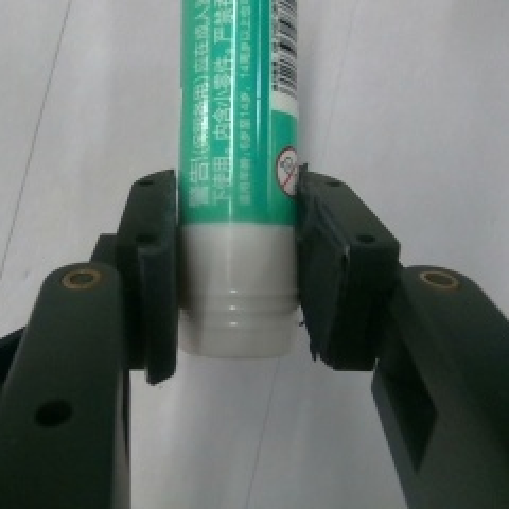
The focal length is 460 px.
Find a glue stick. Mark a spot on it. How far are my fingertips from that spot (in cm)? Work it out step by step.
Where the fingertips would meet: pixel (223, 234), depth ≈ 10.8 cm
Glue stick: pixel (238, 32), depth ≈ 8.4 cm
Ahead = object depth - fingertip depth = 8.4 - 10.8 = -2.4 cm
Right of the fingertips ≈ 0.2 cm
Down from the fingertips ≈ -3.6 cm
Total distance = sqrt(ahead^2 + right^2 + down^2) = sqrt((-2.4)^2 + 0.2^2 + (-3.6)^2) = 4.3 cm
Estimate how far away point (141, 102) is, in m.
0.15
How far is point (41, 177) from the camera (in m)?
0.15
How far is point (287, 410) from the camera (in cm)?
14.1
